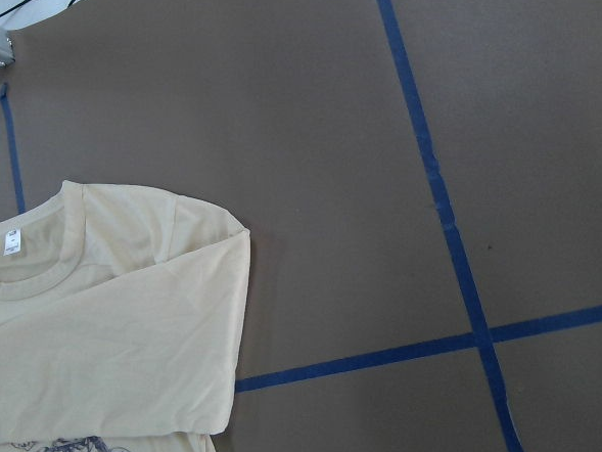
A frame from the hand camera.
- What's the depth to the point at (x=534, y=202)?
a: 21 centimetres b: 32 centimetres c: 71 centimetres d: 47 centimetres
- b
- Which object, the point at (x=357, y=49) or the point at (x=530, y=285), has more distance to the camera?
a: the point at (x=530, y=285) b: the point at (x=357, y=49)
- b
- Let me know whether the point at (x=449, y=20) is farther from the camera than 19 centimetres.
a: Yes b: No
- a
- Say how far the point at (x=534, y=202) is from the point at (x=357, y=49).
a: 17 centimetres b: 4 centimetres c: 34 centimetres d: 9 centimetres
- a
